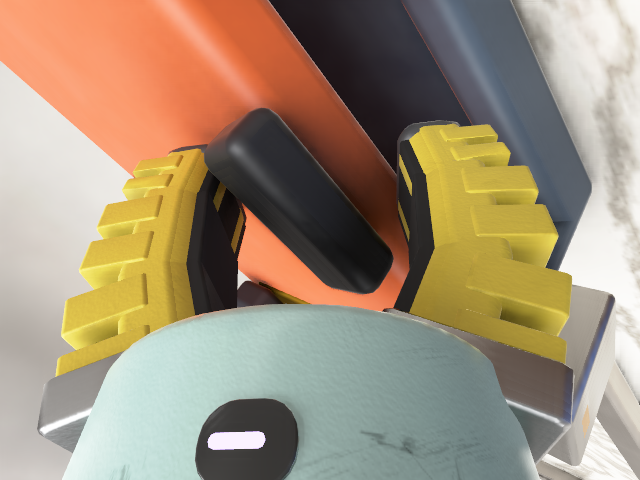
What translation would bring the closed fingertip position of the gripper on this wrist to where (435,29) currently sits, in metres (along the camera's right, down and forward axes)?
(0.047, -0.069, 0.034)

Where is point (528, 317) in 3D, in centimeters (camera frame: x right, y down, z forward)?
(3.5, 1.3, 6.5)

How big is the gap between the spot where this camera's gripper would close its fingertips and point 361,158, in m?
0.02

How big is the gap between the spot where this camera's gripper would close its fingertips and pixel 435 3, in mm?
91

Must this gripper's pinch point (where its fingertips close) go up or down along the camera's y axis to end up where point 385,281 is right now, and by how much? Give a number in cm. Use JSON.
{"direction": "down", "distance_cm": 2.8}

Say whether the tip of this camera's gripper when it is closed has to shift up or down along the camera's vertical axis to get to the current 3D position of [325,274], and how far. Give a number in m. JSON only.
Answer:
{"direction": "down", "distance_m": 0.024}

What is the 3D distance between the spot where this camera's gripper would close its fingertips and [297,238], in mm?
19

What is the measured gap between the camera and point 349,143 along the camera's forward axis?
0.379 ft

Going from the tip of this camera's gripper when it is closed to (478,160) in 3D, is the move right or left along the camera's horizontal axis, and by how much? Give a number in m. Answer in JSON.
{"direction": "right", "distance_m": 0.039}

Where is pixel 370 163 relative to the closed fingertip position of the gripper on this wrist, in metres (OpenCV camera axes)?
(0.017, -0.010, 0.003)

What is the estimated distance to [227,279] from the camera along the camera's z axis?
0.10 meters

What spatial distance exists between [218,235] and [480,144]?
0.07 metres

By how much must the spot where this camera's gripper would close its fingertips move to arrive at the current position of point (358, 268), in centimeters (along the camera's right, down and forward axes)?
(1.2, 2.1, -1.2)

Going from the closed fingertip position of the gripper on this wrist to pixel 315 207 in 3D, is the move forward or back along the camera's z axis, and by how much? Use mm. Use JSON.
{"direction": "back", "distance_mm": 20}

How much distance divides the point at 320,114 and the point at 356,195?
0.03 metres

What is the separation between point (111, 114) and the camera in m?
0.17

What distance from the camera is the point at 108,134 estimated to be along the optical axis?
0.649ft

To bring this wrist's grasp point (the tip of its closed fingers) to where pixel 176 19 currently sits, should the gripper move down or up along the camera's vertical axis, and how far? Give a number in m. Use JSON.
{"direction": "up", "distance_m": 0.038}

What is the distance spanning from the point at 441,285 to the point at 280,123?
0.173 feet

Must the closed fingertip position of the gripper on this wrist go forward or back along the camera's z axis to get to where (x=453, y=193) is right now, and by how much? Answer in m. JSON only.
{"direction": "back", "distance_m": 0.033}
